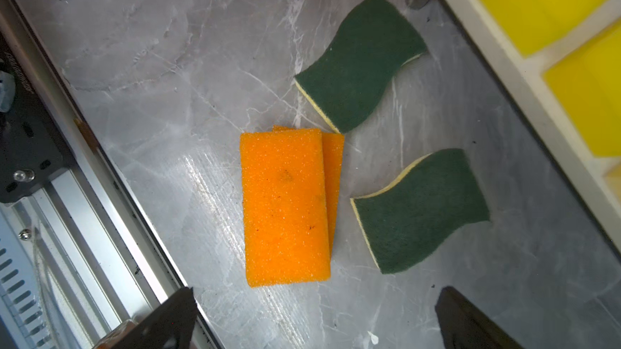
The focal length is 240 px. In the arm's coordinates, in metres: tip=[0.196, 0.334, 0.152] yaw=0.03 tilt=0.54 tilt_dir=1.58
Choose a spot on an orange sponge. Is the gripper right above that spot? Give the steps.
Orange sponge: pixel (333, 140)
Spot straight below the gripper: (315, 240)
Error right in the picture ≈ 0.016 m
Error up in the picture ≈ 0.079 m
Picture right, in the arm's axes = (cos(yaw), sin(yaw)) = (cos(0.03), sin(0.03)) = (1.000, 0.030)
Picture up, in the arm's axes = (-sin(yaw), cos(yaw)) = (-0.030, 1.000)
Move = error right × picture right + error up × picture up = 0.016 × (1.000, 0.030) + 0.079 × (-0.030, 1.000) = (0.014, 0.079) m
Goal = tip + move = (0.196, 0.334) + (0.014, 0.079) = (0.210, 0.413) m
Length of the move = √(0.014² + 0.079²) = 0.080 m
Lined up (within 0.02 m)? 0.080 ≥ 0.02, so no
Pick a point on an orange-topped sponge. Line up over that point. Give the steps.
Orange-topped sponge: pixel (281, 157)
Spot straight below the gripper: (315, 240)
Error right in the picture ≈ -0.027 m
Error up in the picture ≈ 0.062 m
Picture right, in the arm's axes = (cos(yaw), sin(yaw)) = (cos(0.03), sin(0.03)) = (1.000, 0.030)
Picture up, in the arm's axes = (-sin(yaw), cos(yaw)) = (-0.030, 1.000)
Move = error right × picture right + error up × picture up = -0.027 × (1.000, 0.030) + 0.062 × (-0.030, 1.000) = (-0.029, 0.061) m
Goal = tip + move = (0.196, 0.334) + (-0.029, 0.061) = (0.167, 0.395) m
Length of the move = √((-0.029)² + 0.061²) = 0.068 m
Lined up before moving (within 0.02 m)? 0.068 ≥ 0.02, so no
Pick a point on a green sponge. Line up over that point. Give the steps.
Green sponge: pixel (376, 41)
Spot straight below the gripper: (315, 240)
Error right in the picture ≈ 0.055 m
Error up in the picture ≈ 0.163 m
Picture right, in the arm's axes = (cos(yaw), sin(yaw)) = (cos(0.03), sin(0.03)) = (1.000, 0.030)
Picture up, in the arm's axes = (-sin(yaw), cos(yaw)) = (-0.030, 1.000)
Move = error right × picture right + error up × picture up = 0.055 × (1.000, 0.030) + 0.163 × (-0.030, 1.000) = (0.050, 0.165) m
Goal = tip + move = (0.196, 0.334) + (0.050, 0.165) = (0.246, 0.499) m
Length of the move = √(0.050² + 0.165²) = 0.172 m
Lined up before moving (within 0.02 m)? 0.172 ≥ 0.02, so no
